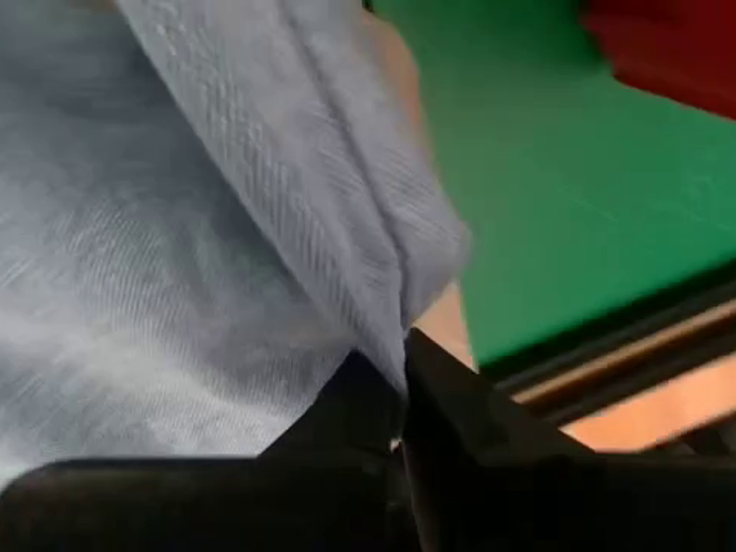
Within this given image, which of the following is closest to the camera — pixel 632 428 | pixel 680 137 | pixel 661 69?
pixel 661 69

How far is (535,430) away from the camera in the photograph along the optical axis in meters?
0.065

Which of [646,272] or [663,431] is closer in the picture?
[646,272]

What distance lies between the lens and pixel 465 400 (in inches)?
2.84

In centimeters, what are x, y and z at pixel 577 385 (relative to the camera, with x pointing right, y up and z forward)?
(14.8, -7.8, 36.2)

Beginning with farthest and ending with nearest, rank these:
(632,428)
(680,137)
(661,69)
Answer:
(632,428)
(680,137)
(661,69)

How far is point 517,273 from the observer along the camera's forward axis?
0.300 metres

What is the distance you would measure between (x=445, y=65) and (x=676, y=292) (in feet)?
0.782

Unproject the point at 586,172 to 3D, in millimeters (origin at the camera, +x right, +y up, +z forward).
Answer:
(119, 57, 279)

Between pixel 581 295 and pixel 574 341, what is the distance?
3.5 cm

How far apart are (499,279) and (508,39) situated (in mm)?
131

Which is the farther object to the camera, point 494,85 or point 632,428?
point 632,428

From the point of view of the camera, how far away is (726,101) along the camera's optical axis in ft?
0.615

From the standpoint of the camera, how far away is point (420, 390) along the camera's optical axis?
0.261 feet

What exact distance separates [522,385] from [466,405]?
0.285 metres

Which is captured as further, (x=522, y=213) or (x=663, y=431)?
(x=663, y=431)

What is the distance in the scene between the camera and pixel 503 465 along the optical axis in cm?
5.5

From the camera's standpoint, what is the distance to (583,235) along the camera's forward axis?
11.83 inches

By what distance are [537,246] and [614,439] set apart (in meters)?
0.226

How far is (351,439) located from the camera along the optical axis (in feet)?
0.199

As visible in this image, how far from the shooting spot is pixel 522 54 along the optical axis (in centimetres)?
23.4

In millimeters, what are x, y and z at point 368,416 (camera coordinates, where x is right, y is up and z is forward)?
(0, -19, 67)

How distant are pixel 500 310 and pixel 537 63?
0.464 feet
